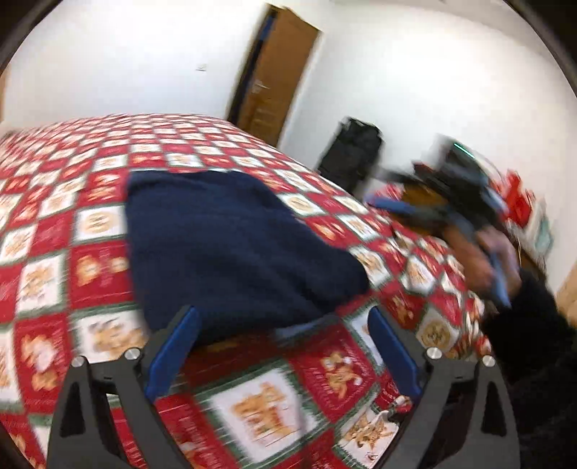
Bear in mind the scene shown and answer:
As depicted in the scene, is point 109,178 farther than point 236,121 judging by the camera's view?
No

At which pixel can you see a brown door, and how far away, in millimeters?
[277,72], 1873 millimeters

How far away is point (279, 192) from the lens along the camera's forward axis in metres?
0.502

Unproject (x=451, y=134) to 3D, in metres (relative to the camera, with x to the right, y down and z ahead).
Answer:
(1.422, -0.934, 1.262)

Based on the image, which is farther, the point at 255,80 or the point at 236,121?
the point at 236,121

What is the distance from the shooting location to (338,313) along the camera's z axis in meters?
0.280

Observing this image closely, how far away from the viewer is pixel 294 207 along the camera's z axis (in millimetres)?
466

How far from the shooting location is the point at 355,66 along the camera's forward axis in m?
1.735

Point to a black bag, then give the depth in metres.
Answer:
(349, 152), 1.920 metres

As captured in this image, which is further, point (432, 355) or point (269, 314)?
point (269, 314)

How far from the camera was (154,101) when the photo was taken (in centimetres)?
148.3

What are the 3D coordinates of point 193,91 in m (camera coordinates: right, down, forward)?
(-0.894, -1.556, 1.688)

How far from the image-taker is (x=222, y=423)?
0.133 metres

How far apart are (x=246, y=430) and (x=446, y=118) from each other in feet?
7.216

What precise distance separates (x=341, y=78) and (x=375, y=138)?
96.0 centimetres

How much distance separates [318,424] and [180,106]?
243.8cm

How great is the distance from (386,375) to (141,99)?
92.94 inches

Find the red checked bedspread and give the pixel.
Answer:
[53,274]

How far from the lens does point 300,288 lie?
0.212m

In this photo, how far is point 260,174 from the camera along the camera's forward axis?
0.562 meters

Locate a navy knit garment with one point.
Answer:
(223, 245)
